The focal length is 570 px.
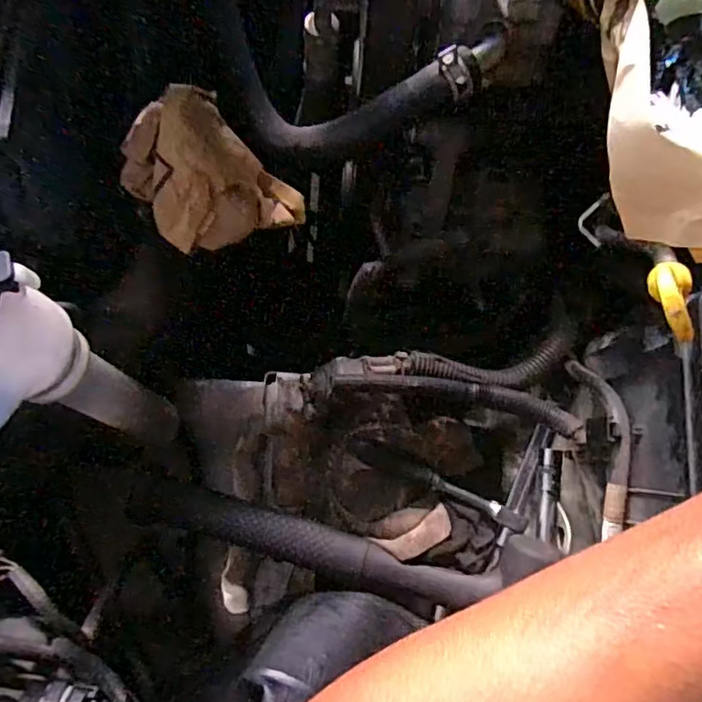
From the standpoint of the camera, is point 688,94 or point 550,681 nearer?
point 550,681

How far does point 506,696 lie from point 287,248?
0.32 m

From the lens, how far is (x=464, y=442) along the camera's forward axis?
1.262 ft

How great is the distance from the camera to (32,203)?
29.5cm

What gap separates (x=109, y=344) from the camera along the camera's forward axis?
0.36 metres

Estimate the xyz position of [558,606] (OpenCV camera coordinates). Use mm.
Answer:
(76, 94, 210)

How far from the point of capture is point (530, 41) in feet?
1.14

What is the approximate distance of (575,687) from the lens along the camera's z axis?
0.19 m

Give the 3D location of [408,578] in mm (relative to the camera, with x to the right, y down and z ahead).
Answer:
(36, 143, 362)

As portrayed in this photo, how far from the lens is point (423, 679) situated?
212 millimetres

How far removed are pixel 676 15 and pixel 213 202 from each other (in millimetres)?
384

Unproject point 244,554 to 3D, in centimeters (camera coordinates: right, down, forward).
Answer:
(-7.2, 13.7, 38.6)

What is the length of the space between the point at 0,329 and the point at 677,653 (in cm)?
25.5

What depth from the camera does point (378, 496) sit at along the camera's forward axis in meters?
0.39

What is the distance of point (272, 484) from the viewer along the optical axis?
40.9 cm

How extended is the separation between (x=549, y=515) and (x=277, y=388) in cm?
20.9

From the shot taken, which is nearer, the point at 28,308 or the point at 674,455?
the point at 28,308

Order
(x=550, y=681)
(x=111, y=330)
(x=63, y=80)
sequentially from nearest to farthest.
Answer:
(x=550, y=681) → (x=63, y=80) → (x=111, y=330)

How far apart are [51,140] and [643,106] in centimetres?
29.1

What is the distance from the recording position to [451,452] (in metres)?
0.38

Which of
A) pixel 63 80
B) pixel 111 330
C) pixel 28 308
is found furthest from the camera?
pixel 111 330

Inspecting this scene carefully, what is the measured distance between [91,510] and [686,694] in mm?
334

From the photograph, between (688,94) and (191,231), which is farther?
(688,94)
